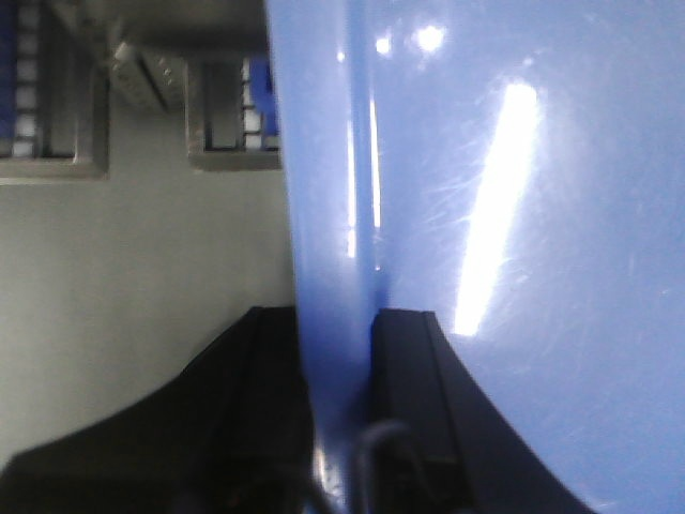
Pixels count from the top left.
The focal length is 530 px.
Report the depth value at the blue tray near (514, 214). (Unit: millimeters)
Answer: Maybe 143 mm.
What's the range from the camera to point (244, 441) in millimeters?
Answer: About 72 mm.
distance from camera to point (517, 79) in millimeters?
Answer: Close to 139 mm.
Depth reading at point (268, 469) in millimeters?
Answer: Maybe 71 mm.
